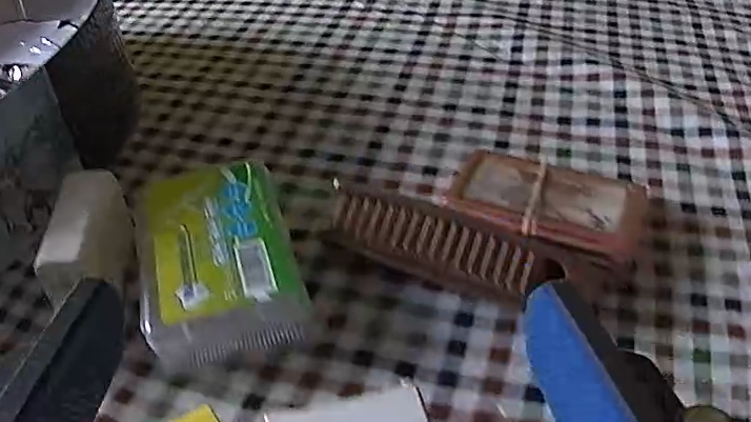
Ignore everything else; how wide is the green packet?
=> about 5.0 cm
